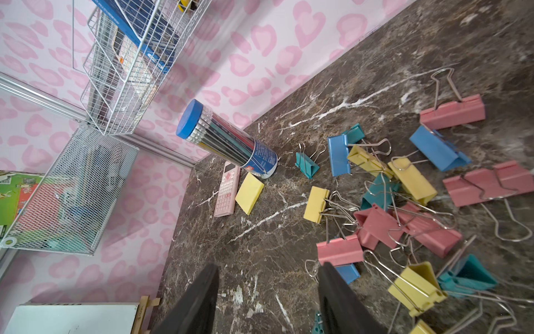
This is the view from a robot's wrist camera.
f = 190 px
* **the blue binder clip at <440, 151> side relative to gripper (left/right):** right
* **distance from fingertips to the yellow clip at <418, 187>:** 19.4 cm
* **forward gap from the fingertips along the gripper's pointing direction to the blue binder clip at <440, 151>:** 12.1 cm
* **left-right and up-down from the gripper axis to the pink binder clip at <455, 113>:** right 20.5 cm / up 4.7 cm
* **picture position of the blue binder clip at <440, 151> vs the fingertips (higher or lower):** higher
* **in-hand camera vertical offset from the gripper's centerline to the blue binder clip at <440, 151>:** up 1.5 cm
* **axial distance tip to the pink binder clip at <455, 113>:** 14.5 cm
